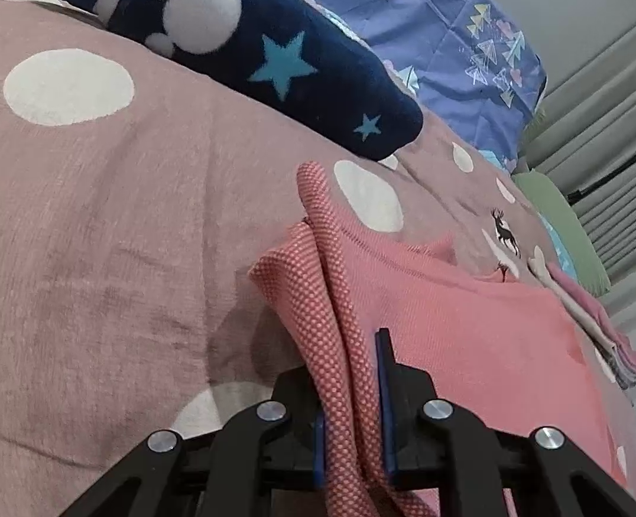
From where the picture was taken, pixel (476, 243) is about 32.3 cm away.
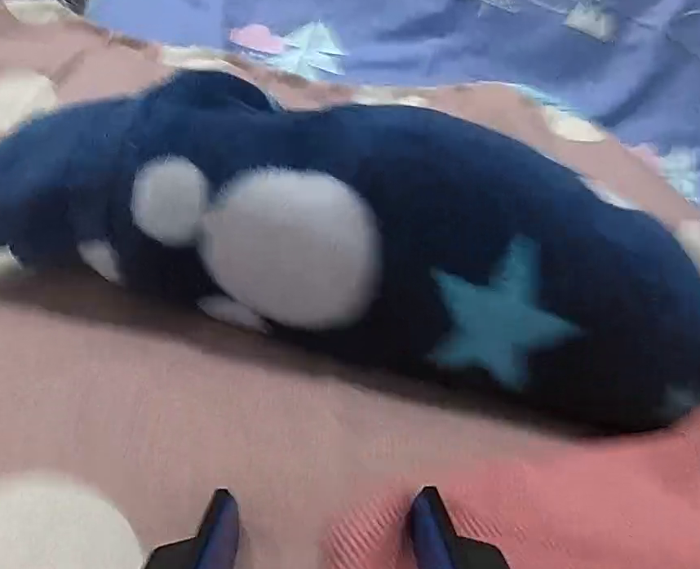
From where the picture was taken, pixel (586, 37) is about 64.7 cm away.
